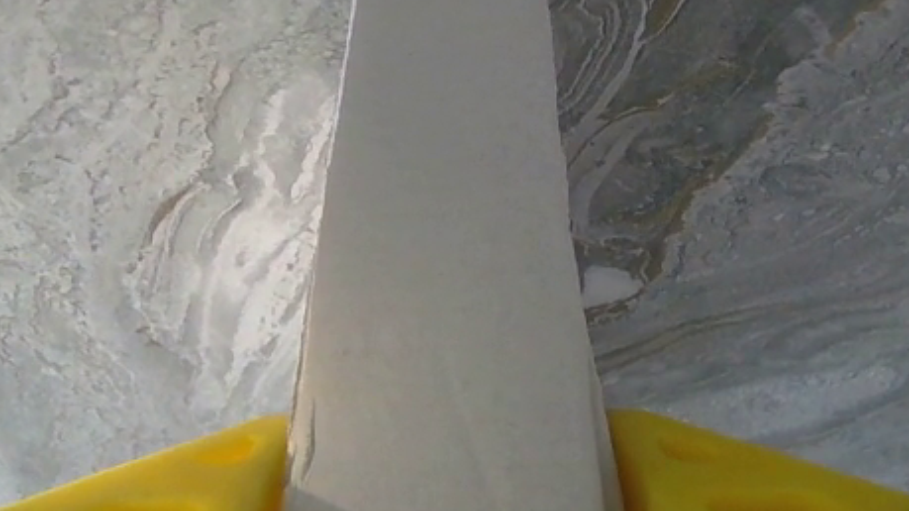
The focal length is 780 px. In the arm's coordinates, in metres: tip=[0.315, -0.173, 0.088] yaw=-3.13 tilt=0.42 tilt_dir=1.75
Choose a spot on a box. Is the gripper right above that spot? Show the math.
Box: pixel (448, 280)
Spot straight below the gripper: (417, 40)
Gap right in the picture ≈ 0.000 m
Gap up in the picture ≈ 0.018 m (measured in the arm's xy plane; from this camera angle, the point appears below the landing spot)
Picture right, in the arm's axes = (cos(yaw), sin(yaw)) = (cos(-3.13), sin(-3.13)) = (-1.000, -0.012)
Picture up, in the arm's axes = (-sin(yaw), cos(yaw)) = (0.012, -1.000)
Move = gap right × picture right + gap up × picture up = 0.000 × (-1.000, -0.012) + 0.018 × (0.012, -1.000) = (0.000, -0.018) m
New position = tip + move = (0.315, -0.173) + (0.000, -0.018) = (0.315, -0.191) m
Distance to move = √(0.000² + (-0.018)²) = 0.018 m
Lined up (within 0.02 m)? 0.018 < 0.02, so yes
